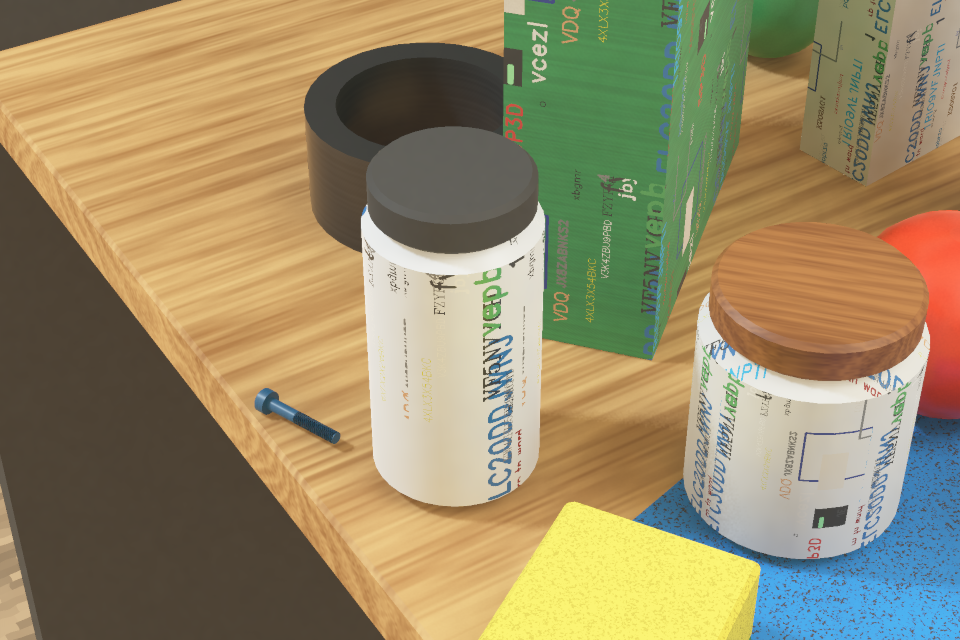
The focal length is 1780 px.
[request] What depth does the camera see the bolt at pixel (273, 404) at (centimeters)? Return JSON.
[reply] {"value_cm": 67.0}
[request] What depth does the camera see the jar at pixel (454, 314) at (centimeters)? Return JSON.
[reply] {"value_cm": 57.4}
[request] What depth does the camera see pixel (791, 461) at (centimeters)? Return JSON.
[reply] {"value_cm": 58.0}
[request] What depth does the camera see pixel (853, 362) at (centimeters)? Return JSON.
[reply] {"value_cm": 55.7}
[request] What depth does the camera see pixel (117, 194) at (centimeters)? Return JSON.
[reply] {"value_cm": 79.2}
